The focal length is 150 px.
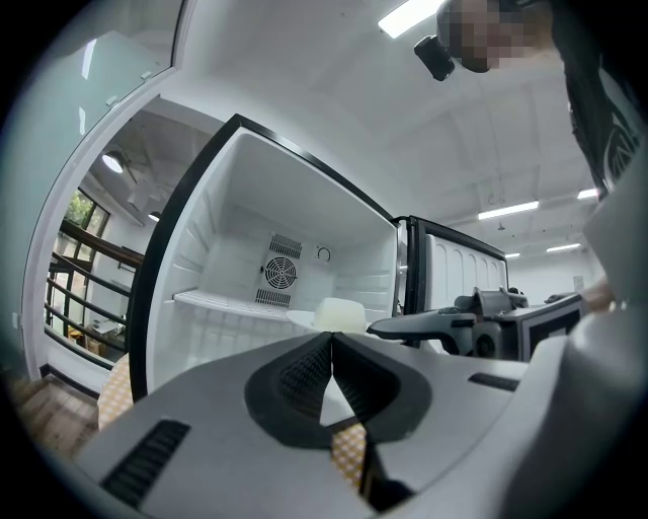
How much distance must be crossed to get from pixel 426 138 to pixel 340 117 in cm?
147.8

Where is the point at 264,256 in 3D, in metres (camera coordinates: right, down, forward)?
(-0.151, -0.006, 0.364)

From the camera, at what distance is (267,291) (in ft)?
1.173

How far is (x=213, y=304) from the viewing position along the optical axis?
0.163 metres

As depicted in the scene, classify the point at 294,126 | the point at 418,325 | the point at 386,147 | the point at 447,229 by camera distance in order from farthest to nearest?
the point at 386,147 → the point at 294,126 → the point at 447,229 → the point at 418,325

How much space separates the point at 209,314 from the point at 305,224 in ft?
1.024

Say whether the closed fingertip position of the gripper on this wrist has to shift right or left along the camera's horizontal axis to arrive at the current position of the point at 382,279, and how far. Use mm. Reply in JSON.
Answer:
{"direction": "right", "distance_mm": 120}

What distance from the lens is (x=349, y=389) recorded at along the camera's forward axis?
83mm

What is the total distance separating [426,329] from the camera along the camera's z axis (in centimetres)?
12.7

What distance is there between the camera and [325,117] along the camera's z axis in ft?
5.344

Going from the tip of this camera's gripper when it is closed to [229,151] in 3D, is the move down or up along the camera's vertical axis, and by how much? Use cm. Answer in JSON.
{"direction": "up", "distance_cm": 19.6}

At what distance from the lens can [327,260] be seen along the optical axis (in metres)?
0.472

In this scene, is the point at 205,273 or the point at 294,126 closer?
the point at 205,273

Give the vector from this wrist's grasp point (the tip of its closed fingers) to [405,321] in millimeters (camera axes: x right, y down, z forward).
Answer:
(74, 12, 32)

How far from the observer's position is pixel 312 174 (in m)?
0.234

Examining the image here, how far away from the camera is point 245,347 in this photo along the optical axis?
1.010 feet

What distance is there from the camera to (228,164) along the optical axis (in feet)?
0.581

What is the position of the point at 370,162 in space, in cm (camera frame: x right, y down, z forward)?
(68.2, -149.3, 208.8)

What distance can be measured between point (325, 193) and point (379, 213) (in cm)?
12.7

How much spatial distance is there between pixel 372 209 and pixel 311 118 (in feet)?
6.699

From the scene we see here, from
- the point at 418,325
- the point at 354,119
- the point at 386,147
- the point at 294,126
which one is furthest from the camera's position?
the point at 386,147

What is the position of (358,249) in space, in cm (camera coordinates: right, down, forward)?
(9.3, -2.6, 42.2)

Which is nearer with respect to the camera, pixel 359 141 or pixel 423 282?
pixel 423 282

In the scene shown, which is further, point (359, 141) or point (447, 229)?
point (359, 141)

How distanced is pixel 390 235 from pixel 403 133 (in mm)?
2818

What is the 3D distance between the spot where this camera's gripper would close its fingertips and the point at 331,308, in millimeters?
70

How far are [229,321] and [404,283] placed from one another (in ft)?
1.335
